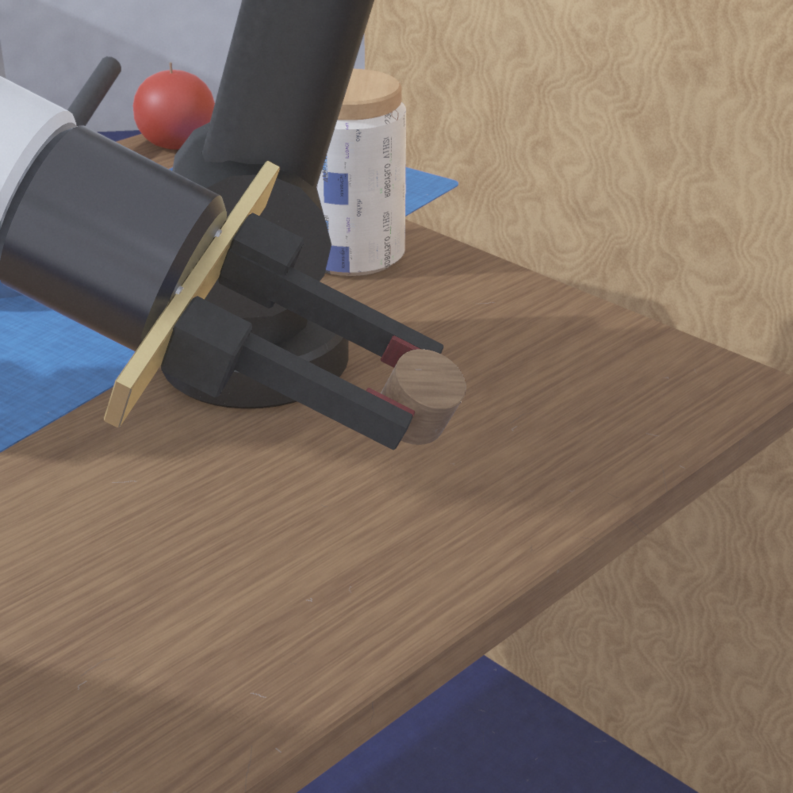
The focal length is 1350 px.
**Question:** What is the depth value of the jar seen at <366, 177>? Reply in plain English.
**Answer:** The jar seen at <366, 177> sits about 104.1 centimeters away.

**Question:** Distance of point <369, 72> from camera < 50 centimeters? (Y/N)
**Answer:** N.

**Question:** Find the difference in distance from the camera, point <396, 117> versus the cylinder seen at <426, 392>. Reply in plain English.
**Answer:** 56.2 centimeters behind.

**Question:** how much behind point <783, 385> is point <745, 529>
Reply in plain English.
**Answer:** Point <745, 529> is farther by 47.9 centimeters.

